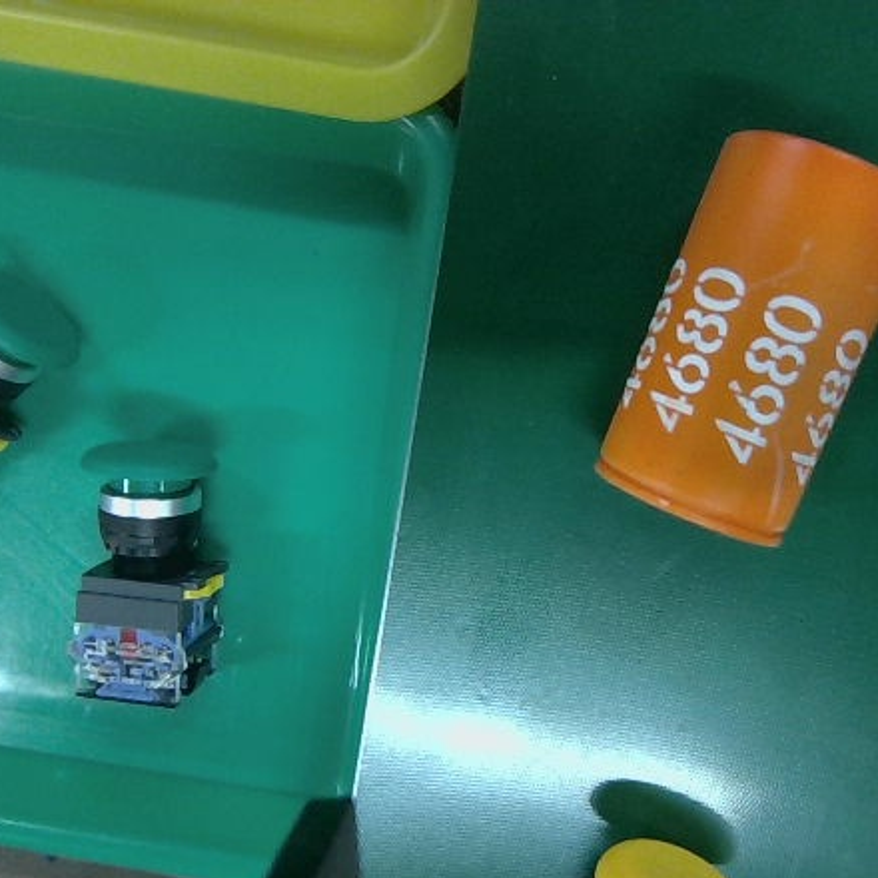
Are the gripper and the orange cylinder at pixel <803, 234> aligned to within 5 centimeters?

no

If the hand keeps moving straight where it points, how far until the fingertips are level with the orange cylinder at pixel <803, 234> (cm)? Number only.

2.8

